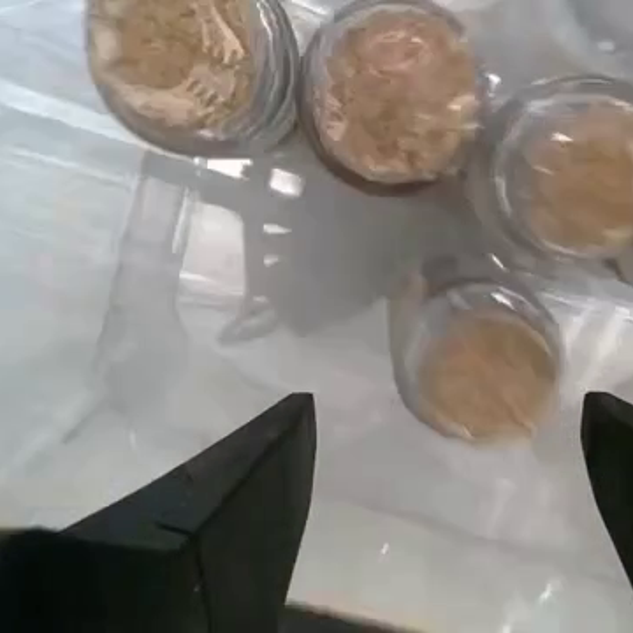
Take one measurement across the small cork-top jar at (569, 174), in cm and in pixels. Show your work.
True size ≈ 3.7 cm
Edges: (558, 263), (583, 76)
Size in the image = √((583 − 558)² + (263 − 76)²) = 189 px
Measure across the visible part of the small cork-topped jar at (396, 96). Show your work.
True size ≈ 3.5 cm
Edges: (301, 96), (482, 96)
Size in the image = 482 − 301 = 181 px
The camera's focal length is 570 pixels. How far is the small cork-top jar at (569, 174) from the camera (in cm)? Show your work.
Depth = focal length × true size / size in the image = 570 × 3.7 / 189 = 11.2 cm
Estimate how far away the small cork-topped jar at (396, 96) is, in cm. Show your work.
Depth = focal length × true size / size in the image = 570 × 3.5 / 181 = 11.0 cm
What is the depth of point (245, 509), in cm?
7.0
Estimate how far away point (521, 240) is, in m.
0.120
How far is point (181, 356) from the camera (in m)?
0.191
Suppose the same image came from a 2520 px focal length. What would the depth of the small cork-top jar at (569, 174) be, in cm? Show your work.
Depth = focal length × true size / size in the image = 2520 × 3.7 / 189 = 49.3 cm
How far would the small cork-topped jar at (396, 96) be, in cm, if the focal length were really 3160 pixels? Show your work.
Depth = focal length × true size / size in the image = 3160 × 3.5 / 181 = 61.1 cm
